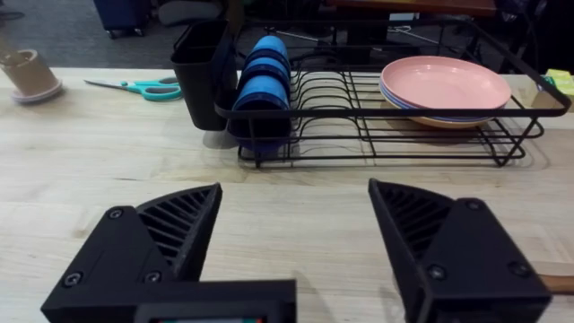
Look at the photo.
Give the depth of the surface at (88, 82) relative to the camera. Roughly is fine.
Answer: 62 centimetres
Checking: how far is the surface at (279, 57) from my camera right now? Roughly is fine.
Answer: 49 centimetres
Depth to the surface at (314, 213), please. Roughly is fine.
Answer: 37 centimetres
